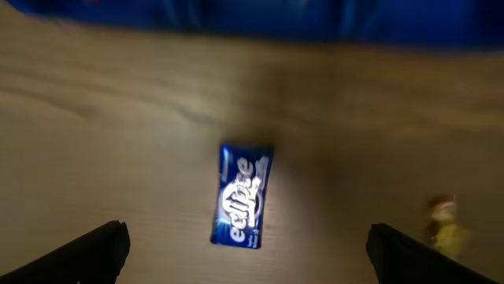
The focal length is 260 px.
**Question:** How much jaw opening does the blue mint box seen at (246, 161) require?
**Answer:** around 34mm

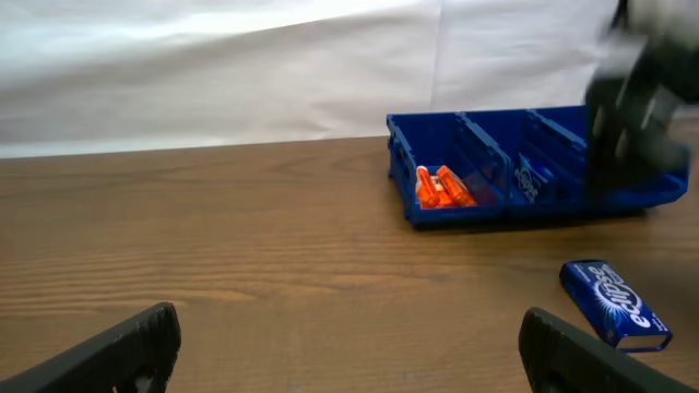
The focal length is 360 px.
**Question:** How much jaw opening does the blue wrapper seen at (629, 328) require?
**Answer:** around 44mm

